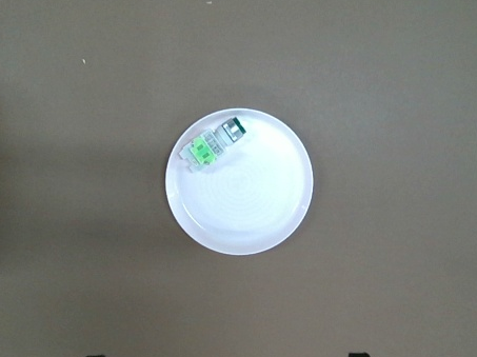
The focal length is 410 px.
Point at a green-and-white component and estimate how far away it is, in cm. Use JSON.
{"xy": [209, 145], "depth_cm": 48.6}
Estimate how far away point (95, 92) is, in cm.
49.9
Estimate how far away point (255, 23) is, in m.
0.488
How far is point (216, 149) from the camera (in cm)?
48.7
